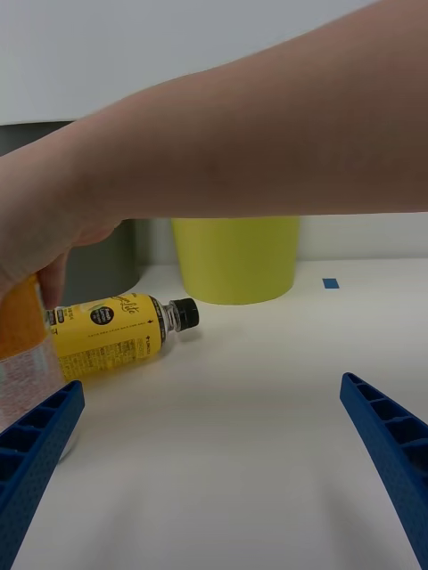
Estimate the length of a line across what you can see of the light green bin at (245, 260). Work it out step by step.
Physical size ≈ 15.7 cm
Edges: (179, 262), (295, 260)
Size in pixels = √((295 - 179)² + (262 - 260)²) = 116 px
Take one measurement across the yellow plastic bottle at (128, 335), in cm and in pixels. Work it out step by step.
Physical size ≈ 6.2 cm
Edges: (117, 296), (135, 360)
Size in pixels = √((135 - 117)² + (360 - 296)²) = 66 px
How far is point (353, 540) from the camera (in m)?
0.176
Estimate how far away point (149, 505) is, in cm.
20.1
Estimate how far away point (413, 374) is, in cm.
29.5
